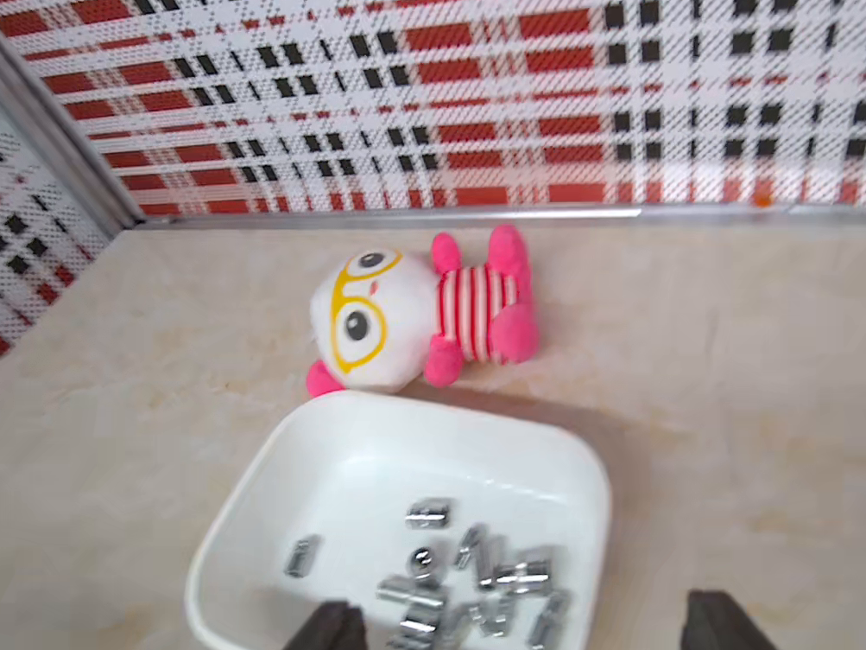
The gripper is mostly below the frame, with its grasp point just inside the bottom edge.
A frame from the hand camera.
> How far forward is the plush doll, measured from the fingertips along where the gripper points? Round it.
Looks like 0.35 meters.
> Work out how far left or right the small metal socket at pixel (428,515) is from the claw. Round it.
Approximately 0.06 meters left.
> How far do I need to slide sideways to line up with the plush doll? Round it.
About 0.09 meters left.
> How far must the jaws travel forward to reach the level of the small metal socket at pixel (428,515)? Round it.
Roughly 0.24 meters.
